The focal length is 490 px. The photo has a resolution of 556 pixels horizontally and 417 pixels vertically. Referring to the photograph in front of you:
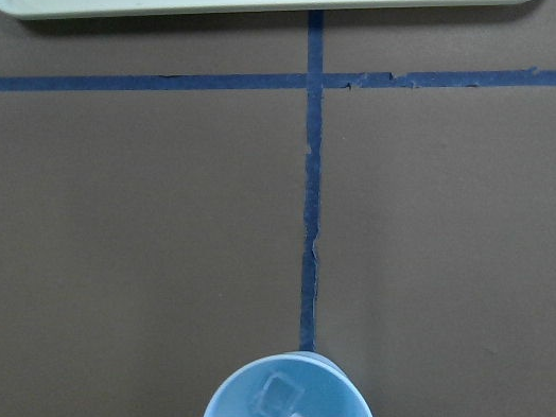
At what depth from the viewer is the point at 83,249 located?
31.8cm

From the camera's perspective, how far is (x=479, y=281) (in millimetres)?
284

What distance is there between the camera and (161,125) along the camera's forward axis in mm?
323

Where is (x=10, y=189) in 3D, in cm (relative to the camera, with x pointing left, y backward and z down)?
(17.6, -33.0, -1.2)

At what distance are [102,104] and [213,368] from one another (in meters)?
0.19

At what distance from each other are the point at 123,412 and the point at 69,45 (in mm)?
242

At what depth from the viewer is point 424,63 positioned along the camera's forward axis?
12.06 inches

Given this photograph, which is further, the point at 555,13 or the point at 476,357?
the point at 555,13

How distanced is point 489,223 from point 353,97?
0.371 feet

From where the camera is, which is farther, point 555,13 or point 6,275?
point 6,275

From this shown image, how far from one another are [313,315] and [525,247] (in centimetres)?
13.2

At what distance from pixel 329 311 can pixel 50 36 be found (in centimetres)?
26.2

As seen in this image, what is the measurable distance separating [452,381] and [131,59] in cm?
28.6

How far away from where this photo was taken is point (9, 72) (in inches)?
13.47

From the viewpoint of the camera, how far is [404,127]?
30.2cm

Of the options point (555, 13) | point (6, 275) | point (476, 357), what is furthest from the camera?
point (6, 275)

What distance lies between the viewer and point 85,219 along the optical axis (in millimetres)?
320

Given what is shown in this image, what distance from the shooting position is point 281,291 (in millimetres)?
298

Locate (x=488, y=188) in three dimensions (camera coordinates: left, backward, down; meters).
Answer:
(-0.126, -0.291, -0.012)

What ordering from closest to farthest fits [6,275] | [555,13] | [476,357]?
[476,357] → [555,13] → [6,275]

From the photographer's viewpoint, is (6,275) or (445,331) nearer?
(445,331)

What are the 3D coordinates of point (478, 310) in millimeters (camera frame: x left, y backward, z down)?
(-117, -282, 60)

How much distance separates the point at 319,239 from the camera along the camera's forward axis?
299 mm
